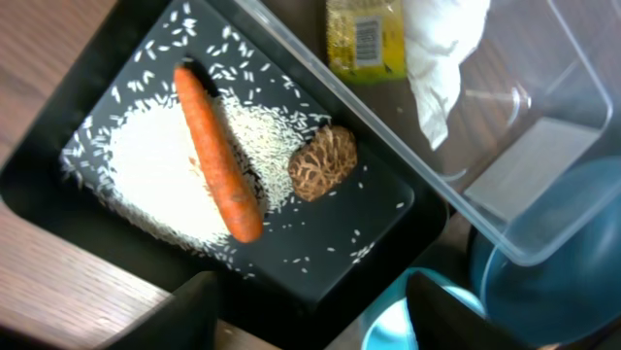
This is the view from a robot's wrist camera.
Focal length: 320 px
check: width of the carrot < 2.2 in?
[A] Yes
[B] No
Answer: [A] Yes
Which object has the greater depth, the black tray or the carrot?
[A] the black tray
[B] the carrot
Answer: [A] the black tray
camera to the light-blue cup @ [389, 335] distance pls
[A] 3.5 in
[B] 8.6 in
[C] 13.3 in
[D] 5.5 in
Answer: [C] 13.3 in
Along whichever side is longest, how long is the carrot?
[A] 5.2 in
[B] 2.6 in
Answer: [A] 5.2 in
